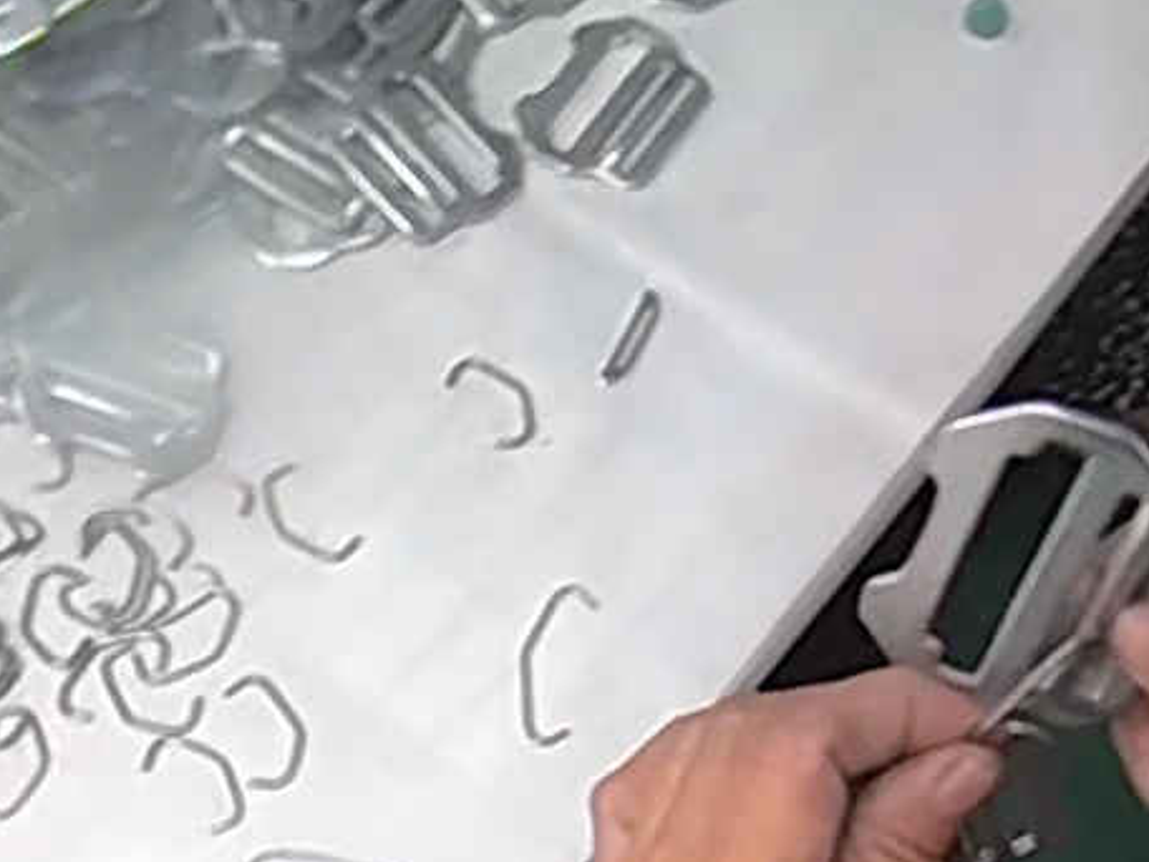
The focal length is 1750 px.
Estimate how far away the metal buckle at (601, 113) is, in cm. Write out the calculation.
Edges: (665, 34), (562, 172)
True size ~ 5.4 cm
Size in the image = sqrt((665 - 562)**2 + (172 - 34)**2) = 172 px
Depth = focal length * true size / size in the image = 1750 * 5.4 / 172 = 54.9 cm
